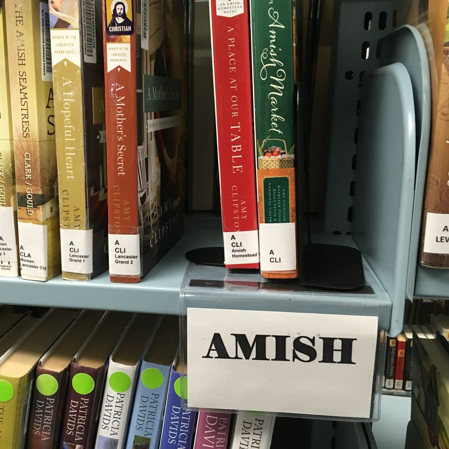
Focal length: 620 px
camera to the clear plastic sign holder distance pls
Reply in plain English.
0.393 m from the camera.
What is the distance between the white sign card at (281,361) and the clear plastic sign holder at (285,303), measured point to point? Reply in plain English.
Roughly 0.040 m in a straight line.
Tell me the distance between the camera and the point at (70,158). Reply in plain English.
Close to 0.407 m.
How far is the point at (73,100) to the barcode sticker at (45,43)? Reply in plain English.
I get 0.045 m.
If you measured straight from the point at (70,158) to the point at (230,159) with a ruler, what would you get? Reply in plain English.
About 0.106 m apart.
